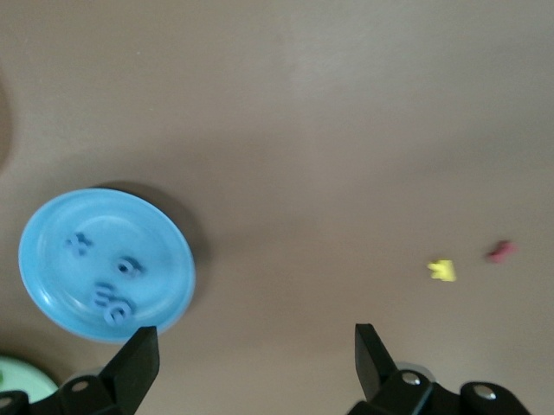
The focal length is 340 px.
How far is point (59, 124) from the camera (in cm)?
36.3
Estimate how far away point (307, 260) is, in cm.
43.2
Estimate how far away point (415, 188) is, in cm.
41.1
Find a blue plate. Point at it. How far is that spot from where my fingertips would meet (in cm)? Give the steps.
Where the fingertips would meet: at (256, 330), depth ≈ 16.4 cm
Blue plate: at (106, 264), depth ≈ 40.8 cm
Forward = object depth - fingertip depth = 40.8 - 16.4 = 24.4 cm
Right of the fingertips ≈ -20.0 cm
Down from the fingertips ≈ 0.8 cm
Straight-line distance = √(forward² + right² + down²) = √(24.4² + (-20.0)² + 0.8²) = 31.6 cm
